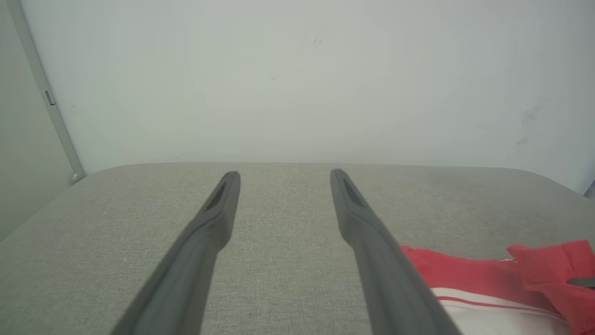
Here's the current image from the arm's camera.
1. How much distance separates the camera from the surface at [379, 133] in inches?
27.2
2. Which one is more distant from the lens: the surface at [43, 218] or the surface at [46, 45]?
surface at [46, 45]
3. distance camera the surface at [270, 237]
In inches, please.
12.0
